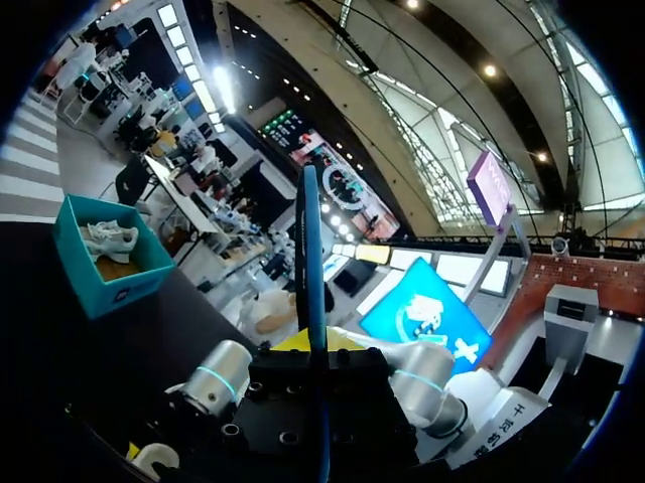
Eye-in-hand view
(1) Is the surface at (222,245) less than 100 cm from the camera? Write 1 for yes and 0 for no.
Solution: 0
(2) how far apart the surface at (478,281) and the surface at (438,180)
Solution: approximately 424.9 cm
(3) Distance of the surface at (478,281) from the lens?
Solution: approximately 164.7 cm
